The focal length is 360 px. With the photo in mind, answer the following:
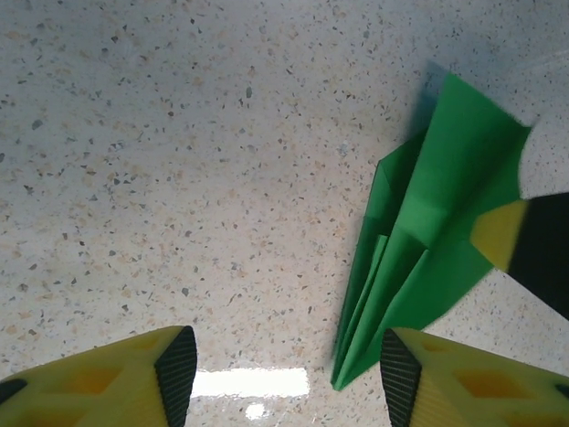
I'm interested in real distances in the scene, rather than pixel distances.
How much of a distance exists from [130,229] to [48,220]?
0.106ft

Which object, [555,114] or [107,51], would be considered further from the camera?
[555,114]

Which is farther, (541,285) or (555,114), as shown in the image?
(555,114)

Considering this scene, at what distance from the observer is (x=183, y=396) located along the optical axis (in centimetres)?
8.7

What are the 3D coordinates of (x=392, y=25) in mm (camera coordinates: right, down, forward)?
(67, -116, 219)

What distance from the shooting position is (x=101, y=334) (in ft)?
0.526

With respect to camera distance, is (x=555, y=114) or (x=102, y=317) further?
(x=555, y=114)

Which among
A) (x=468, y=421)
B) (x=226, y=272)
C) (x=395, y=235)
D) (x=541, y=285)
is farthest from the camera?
(x=395, y=235)

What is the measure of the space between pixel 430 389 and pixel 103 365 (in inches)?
2.49

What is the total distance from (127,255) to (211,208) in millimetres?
45

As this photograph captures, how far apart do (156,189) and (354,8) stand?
6.04 inches

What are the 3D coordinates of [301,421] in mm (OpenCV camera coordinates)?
(10, 123, 210)

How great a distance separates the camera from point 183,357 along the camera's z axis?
0.086 meters

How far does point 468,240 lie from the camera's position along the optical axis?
8.93 inches

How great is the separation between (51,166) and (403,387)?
154 millimetres

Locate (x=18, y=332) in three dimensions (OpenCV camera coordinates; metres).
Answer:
(-0.111, 0.050, 0.147)

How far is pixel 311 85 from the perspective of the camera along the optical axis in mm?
198

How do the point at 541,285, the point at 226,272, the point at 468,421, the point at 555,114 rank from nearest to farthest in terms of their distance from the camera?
the point at 468,421 < the point at 541,285 < the point at 226,272 < the point at 555,114

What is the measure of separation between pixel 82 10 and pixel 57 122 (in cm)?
4.9

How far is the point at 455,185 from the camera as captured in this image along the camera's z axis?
0.230 m

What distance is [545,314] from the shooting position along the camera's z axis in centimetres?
31.1

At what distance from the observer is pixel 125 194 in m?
0.161

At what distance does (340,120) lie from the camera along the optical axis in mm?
207
